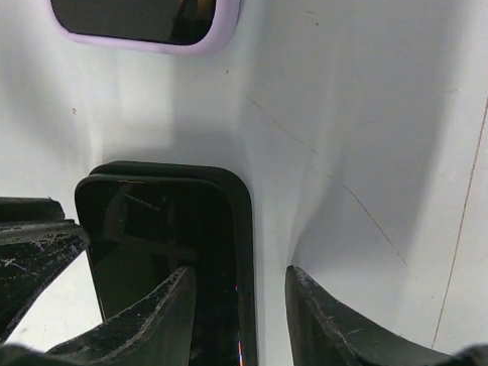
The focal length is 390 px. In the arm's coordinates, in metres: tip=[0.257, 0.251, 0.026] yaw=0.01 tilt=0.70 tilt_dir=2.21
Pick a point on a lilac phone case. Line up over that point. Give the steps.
Lilac phone case: at (223, 8)
Going straight down, the gripper lands at: (240, 263)
Error right in the image ≈ -0.003 m
Error up in the image ≈ 0.088 m
Image right, in the arm's axes = (cos(yaw), sin(yaw)) = (cos(0.01), sin(0.01)) = (1.000, 0.010)
Image up, in the arm's axes = (-sin(yaw), cos(yaw)) = (-0.010, 1.000)
Move = error right * image right + error up * image up = -0.003 * (1.000, 0.010) + 0.088 * (-0.010, 1.000) = (-0.004, 0.088) m
Goal = tip + move = (0.257, 0.251) + (-0.004, 0.088) = (0.253, 0.339) m
Distance to move = sqrt((-0.004)^2 + 0.088^2) = 0.088 m
Lined up already (within 0.02 m)? 0.088 >= 0.02, so no
